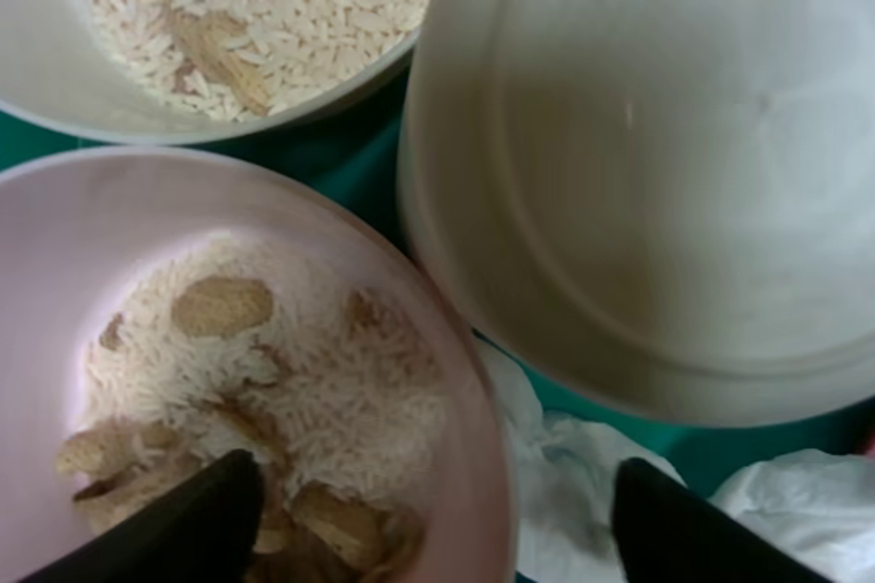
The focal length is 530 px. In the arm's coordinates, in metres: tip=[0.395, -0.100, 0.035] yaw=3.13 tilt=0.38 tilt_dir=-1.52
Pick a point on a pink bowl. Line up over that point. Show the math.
Pink bowl: at (36, 245)
Going straight down, the gripper lands at: (437, 428)
Error right in the image ≈ -0.077 m
Error up in the image ≈ 0.041 m
Image right, in the arm's axes = (cos(yaw), sin(yaw)) = (cos(3.13), sin(3.13)) = (-1.000, 0.012)
Image up, in the arm's axes = (-sin(yaw), cos(yaw)) = (-0.012, -1.000)
Move = error right × image right + error up × image up = -0.077 × (-1.000, 0.012) + 0.041 × (-0.012, -1.000) = (0.077, -0.042) m
Goal = tip + move = (0.395, -0.100) + (0.077, -0.042) = (0.472, -0.142) m
Distance to move = √(0.077² + (-0.042)²) = 0.088 m
Lined up to begin with (within 0.02 m)? 0.088 ≥ 0.02, so no
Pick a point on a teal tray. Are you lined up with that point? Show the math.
Teal tray: at (334, 153)
Going straight down, the gripper lands at: (437, 428)
Error right in the image ≈ -0.027 m
Error up in the image ≈ 0.064 m
Image right, in the arm's axes = (cos(yaw), sin(yaw)) = (cos(3.13), sin(3.13)) = (-1.000, 0.012)
Image up, in the arm's axes = (-sin(yaw), cos(yaw)) = (-0.012, -1.000)
Move = error right × image right + error up × image up = -0.027 × (-1.000, 0.012) + 0.064 × (-0.012, -1.000) = (0.026, -0.064) m
Goal = tip + move = (0.395, -0.100) + (0.026, -0.064) = (0.421, -0.164) m
Distance to move = √(0.026² + (-0.064)²) = 0.069 m
Lined up (within 0.02 m)? 0.069 ≥ 0.02, so no
